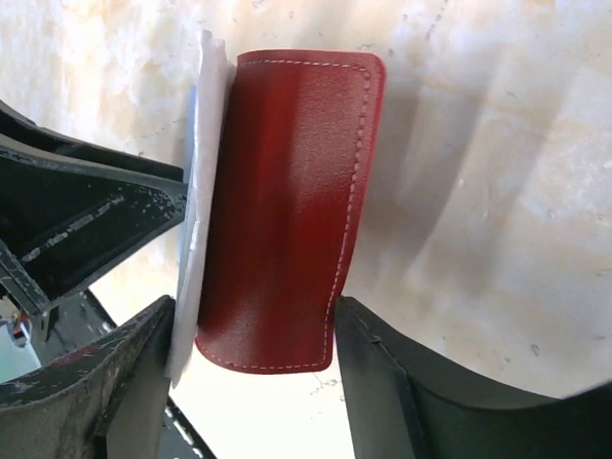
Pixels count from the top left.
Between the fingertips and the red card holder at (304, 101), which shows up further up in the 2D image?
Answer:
the red card holder at (304, 101)
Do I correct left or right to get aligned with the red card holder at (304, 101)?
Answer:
right
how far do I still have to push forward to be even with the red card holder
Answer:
about 2.8 centimeters
